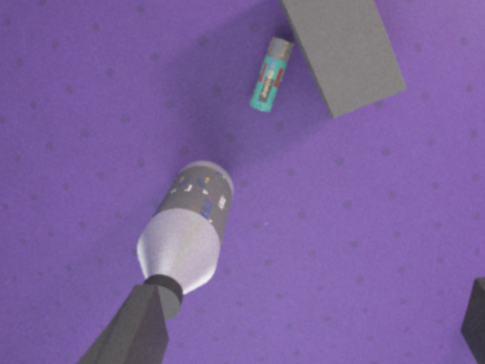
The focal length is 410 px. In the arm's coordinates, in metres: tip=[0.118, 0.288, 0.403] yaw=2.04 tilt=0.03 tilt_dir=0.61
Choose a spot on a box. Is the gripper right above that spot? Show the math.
Box: pixel (341, 37)
Where the gripper would land: (289, 101)
Offset right in the picture ≈ 0.038 m
Offset up in the picture ≈ 0.066 m
Picture right, in the arm's axes = (cos(yaw), sin(yaw)) = (cos(2.04), sin(2.04)) = (-0.452, 0.892)
Picture up, in the arm's axes = (-sin(yaw), cos(yaw)) = (-0.892, -0.452)
Move = offset right · picture right + offset up · picture up = 0.038 · (-0.452, 0.892) + 0.066 · (-0.892, -0.452) = (-0.076, 0.004) m
Goal = tip + move = (0.118, 0.288) + (-0.076, 0.004) = (0.042, 0.292) m
Distance to move = √((-0.076)² + 0.004²) = 0.076 m
Lined up (within 0.02 m)? 0.076 ≥ 0.02, so no
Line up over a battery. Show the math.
Battery: pixel (271, 74)
Where the gripper would land: (289, 101)
Offset right in the picture ≈ -0.018 m
Offset up in the picture ≈ 0.029 m
Picture right, in the arm's axes = (cos(yaw), sin(yaw)) = (cos(2.04), sin(2.04)) = (-0.452, 0.892)
Picture up, in the arm's axes = (-sin(yaw), cos(yaw)) = (-0.892, -0.452)
Move = offset right · picture right + offset up · picture up = -0.018 · (-0.452, 0.892) + 0.029 · (-0.892, -0.452) = (-0.018, -0.029) m
Goal = tip + move = (0.118, 0.288) + (-0.018, -0.029) = (0.100, 0.259) m
Distance to move = √((-0.018)² + (-0.029)²) = 0.034 m
Lined up before the move (within 0.02 m)? 0.034 ≥ 0.02, so no
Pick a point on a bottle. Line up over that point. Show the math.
Bottle: pixel (186, 233)
Where the gripper would land: (289, 101)
Offset right in the picture ≈ -0.080 m
Offset up in the picture ≈ -0.068 m
Picture right, in the arm's axes = (cos(yaw), sin(yaw)) = (cos(2.04), sin(2.04)) = (-0.452, 0.892)
Picture up, in the arm's axes = (-sin(yaw), cos(yaw)) = (-0.892, -0.452)
Move = offset right · picture right + offset up · picture up = -0.080 · (-0.452, 0.892) + (-0.068) · (-0.892, -0.452) = (0.097, -0.041) m
Goal = tip + move = (0.118, 0.288) + (0.097, -0.041) = (0.215, 0.247) m
Distance to move = √(0.097² + (-0.041)²) = 0.105 m
Lined up before the move (within 0.02 m)? 0.105 ≥ 0.02, so no
